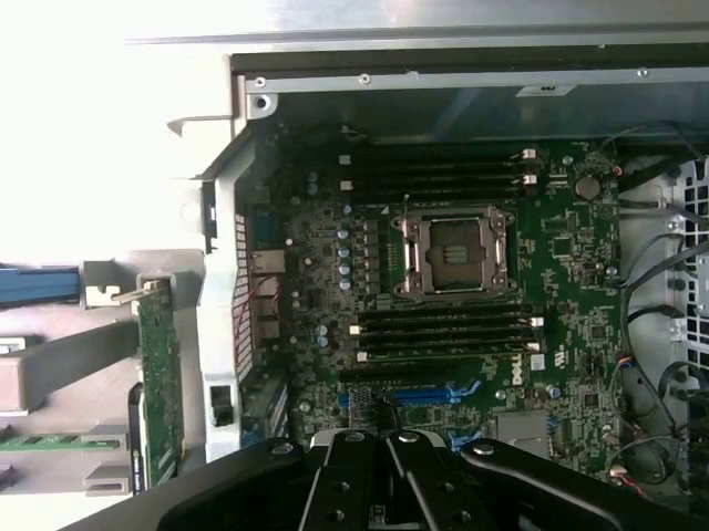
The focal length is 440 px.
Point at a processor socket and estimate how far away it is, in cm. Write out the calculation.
Pixel: (454, 246)
Edge pixels: (404, 256), (505, 252)
Size in pixels = √((505 − 404)² + (256 − 252)²) = 101 px
Real size ≈ 8.3 cm
Depth = focal length × real size / size in pixels = 440 × 8.3 / 101 = 36.2 cm
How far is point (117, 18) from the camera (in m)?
0.366
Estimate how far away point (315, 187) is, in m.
0.352
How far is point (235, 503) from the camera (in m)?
0.088
